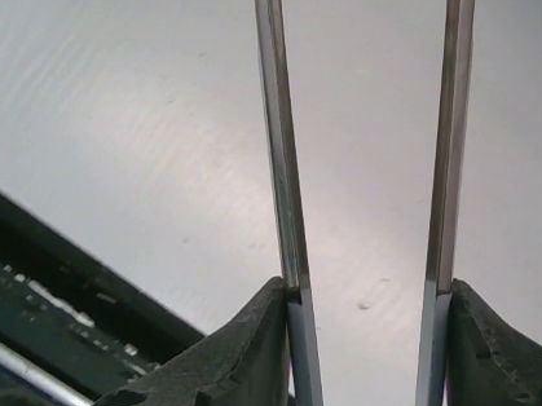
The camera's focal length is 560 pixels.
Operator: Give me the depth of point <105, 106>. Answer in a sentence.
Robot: Relative to the camera, point <105, 106> sits at a depth of 11.1 inches.
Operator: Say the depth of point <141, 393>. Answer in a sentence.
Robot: Seen from the camera, point <141, 393> lies at a depth of 3.1 inches.
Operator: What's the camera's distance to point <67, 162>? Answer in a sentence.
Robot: In this image, the depth of point <67, 162> is roughly 11.6 inches.
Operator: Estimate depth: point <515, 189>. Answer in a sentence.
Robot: From the lens, point <515, 189> is about 9.6 inches away.
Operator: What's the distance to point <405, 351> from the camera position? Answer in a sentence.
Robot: Looking through the camera, point <405, 351> is about 11.2 inches away.
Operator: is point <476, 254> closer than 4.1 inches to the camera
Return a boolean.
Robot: false
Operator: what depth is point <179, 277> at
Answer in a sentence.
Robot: The range from the camera to point <179, 277> is 11.9 inches.
